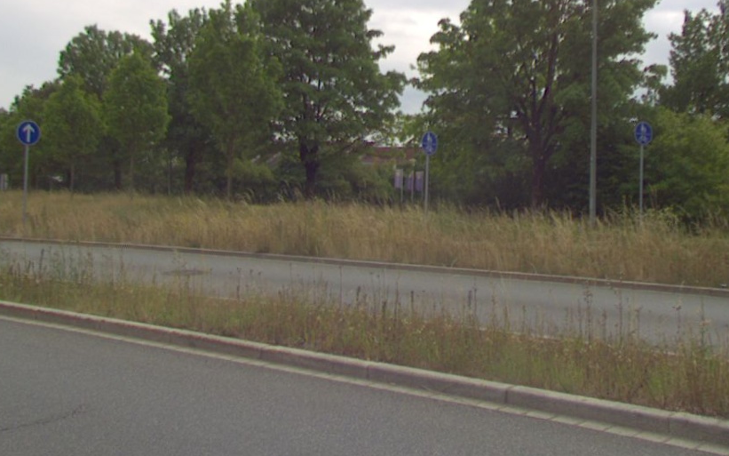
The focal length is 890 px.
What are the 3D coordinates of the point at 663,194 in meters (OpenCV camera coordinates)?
(8.59, -0.97, 25.47)

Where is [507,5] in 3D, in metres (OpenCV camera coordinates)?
(4.35, -6.53, 26.46)

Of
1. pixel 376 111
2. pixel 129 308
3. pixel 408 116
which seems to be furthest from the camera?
pixel 376 111

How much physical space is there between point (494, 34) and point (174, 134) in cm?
2694

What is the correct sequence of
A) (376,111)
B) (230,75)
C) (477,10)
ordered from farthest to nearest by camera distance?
(376,111), (230,75), (477,10)

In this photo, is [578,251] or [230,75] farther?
[230,75]

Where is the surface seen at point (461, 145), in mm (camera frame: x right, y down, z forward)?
(3556, -2950, 32239)

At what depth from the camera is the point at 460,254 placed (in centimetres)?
1478

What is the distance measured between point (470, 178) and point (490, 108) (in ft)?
9.92

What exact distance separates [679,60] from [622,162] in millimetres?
18254

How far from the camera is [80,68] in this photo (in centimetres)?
6331

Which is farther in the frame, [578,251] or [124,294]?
[578,251]

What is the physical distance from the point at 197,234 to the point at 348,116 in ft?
62.2

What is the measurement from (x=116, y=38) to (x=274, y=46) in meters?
33.8

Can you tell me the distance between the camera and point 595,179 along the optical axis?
2473cm

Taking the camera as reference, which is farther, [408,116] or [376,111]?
[376,111]

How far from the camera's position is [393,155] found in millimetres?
38934

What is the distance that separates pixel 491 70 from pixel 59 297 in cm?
2161

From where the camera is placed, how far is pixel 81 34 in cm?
6590

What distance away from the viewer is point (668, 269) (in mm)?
12484

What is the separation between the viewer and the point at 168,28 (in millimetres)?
52697

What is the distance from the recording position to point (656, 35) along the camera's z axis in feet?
82.1

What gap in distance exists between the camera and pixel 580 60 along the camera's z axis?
83.5 ft
